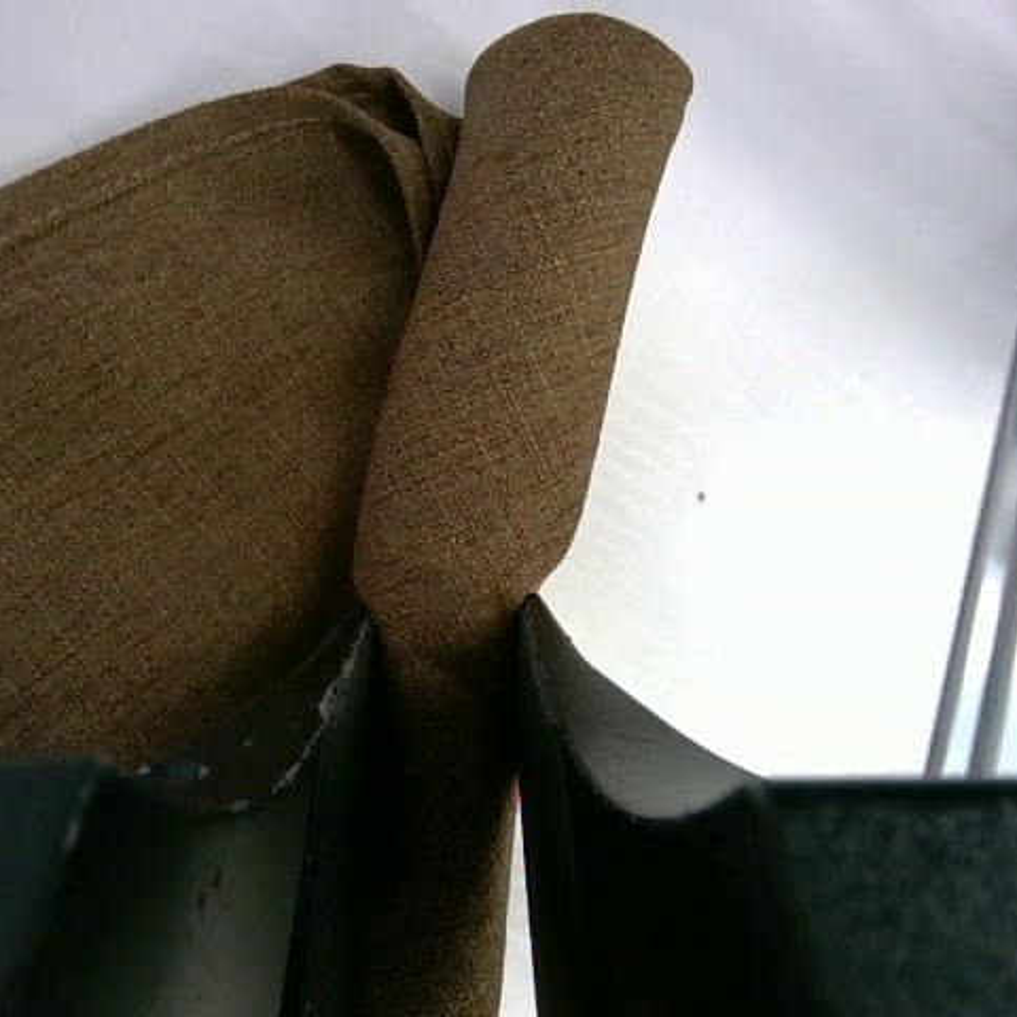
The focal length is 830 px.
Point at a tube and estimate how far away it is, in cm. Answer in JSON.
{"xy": [524, 342], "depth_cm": 14.2}
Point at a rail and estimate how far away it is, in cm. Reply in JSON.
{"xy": [1003, 636], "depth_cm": 23.5}
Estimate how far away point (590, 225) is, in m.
0.146
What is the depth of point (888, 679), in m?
0.215
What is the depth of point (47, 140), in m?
0.147
